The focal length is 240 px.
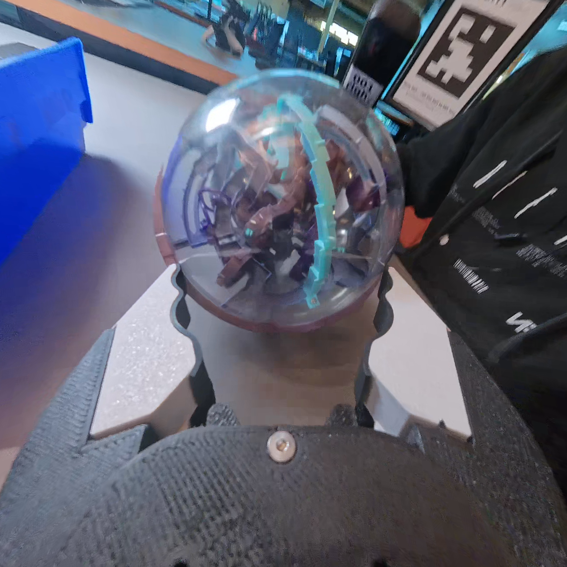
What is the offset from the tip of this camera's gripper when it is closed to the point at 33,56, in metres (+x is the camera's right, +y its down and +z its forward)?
(-0.165, -0.135, 0.004)

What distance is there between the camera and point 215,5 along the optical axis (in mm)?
2867

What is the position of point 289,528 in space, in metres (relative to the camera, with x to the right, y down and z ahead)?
(0.001, 0.041, 0.040)

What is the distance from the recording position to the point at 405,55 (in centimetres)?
20.6

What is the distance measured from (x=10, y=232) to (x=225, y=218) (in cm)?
16.8

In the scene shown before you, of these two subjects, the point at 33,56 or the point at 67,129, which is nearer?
the point at 33,56

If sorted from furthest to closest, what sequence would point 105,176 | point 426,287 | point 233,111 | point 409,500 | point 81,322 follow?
point 426,287, point 105,176, point 81,322, point 233,111, point 409,500

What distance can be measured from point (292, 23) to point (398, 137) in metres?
4.229

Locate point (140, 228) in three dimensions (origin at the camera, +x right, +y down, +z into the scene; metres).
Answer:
(-0.136, -0.052, 0.226)

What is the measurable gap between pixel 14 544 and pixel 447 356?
10.6cm

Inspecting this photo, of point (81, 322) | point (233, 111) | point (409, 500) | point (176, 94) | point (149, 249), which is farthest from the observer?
point (176, 94)

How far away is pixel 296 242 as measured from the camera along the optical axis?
115 millimetres

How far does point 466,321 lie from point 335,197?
0.862ft

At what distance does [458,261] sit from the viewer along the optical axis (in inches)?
11.61

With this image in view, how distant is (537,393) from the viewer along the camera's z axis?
214 millimetres

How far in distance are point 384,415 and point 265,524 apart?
0.041 meters

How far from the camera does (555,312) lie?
0.686 feet

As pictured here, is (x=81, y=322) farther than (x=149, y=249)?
No

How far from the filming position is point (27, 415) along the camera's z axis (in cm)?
11.7

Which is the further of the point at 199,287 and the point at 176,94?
the point at 176,94

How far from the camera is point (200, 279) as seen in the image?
0.399 ft

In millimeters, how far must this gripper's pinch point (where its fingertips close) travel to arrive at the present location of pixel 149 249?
136

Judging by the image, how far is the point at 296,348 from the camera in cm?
19.6

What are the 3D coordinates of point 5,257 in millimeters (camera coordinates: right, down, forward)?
(-190, -18, 163)

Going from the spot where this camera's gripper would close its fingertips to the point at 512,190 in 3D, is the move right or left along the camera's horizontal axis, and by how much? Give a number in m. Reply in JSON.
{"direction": "right", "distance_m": 0.254}

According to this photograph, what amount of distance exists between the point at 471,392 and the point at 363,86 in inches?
11.71

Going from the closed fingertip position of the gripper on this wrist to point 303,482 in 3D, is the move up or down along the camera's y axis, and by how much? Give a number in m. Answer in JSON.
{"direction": "down", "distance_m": 0.052}
